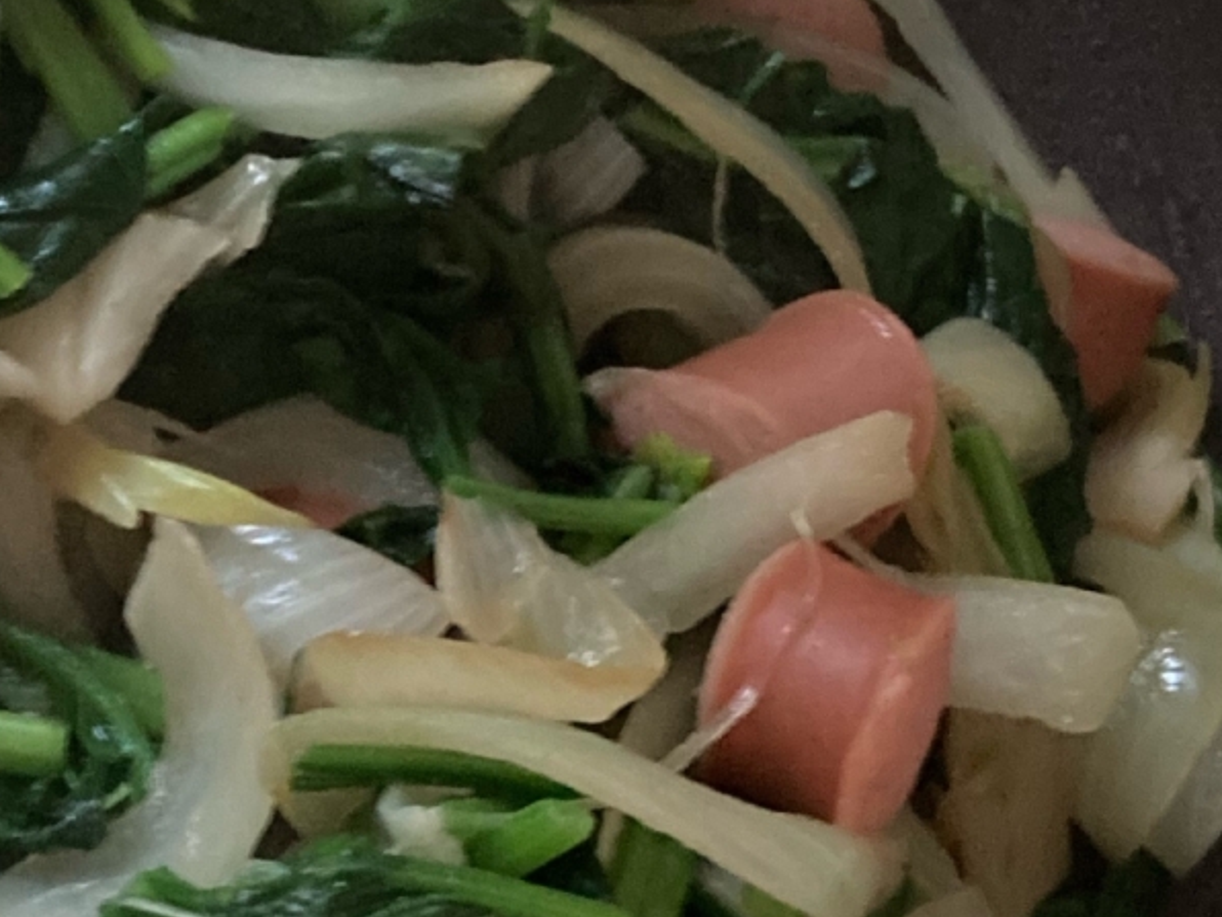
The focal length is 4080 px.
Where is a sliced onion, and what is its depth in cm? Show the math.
Position in the image: (626, 790)
Edges: (290, 716), (888, 872)
Apparent size = √((888 - 290)² + (872 - 716)²) = 618 px
Physical size ≈ 5.2 cm
Distance from the camera = focal length · physical size / apparent size = 4080 · 5.2 / 618 = 34.3 cm
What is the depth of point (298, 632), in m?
0.346
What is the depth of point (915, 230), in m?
0.387
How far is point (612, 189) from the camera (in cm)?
37.9
